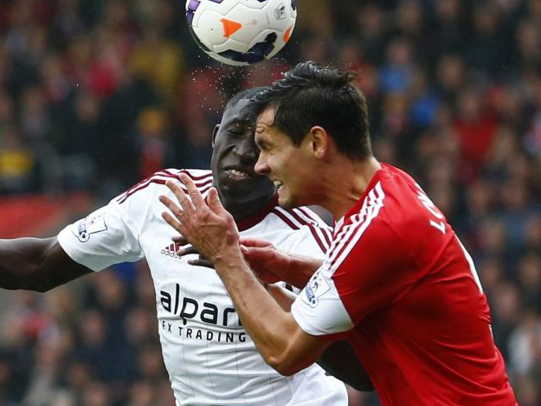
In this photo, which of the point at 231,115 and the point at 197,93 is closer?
the point at 231,115

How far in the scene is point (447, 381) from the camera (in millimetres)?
9614

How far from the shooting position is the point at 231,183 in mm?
11711

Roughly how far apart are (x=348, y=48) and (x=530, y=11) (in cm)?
238

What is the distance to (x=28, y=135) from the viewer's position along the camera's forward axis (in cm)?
3550

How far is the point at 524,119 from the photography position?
2823 cm

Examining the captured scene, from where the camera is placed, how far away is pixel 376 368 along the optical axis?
999 cm

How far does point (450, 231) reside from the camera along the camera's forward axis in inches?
384

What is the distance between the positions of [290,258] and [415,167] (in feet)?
57.6

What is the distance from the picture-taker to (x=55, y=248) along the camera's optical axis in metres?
12.6

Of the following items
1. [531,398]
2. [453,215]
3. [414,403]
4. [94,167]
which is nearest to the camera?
[414,403]

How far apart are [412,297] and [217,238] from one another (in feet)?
2.40

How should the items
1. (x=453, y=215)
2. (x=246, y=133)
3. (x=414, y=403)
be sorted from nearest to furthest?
(x=414, y=403), (x=246, y=133), (x=453, y=215)

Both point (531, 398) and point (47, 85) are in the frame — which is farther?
point (47, 85)

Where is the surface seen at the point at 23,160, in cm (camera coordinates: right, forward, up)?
(-309, 3534, 53)

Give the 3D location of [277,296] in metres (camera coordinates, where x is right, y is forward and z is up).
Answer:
(0.03, 10.58, -0.35)

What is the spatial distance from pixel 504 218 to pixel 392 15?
25.3 ft

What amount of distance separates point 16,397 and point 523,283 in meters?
6.89

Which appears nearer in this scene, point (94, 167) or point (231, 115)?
point (231, 115)

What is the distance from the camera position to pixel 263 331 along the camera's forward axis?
9576mm

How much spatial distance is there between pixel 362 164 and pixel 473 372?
0.84 m

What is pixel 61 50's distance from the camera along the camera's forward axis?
3808 centimetres

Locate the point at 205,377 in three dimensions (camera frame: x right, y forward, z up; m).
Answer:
(-0.27, 11.93, -0.73)
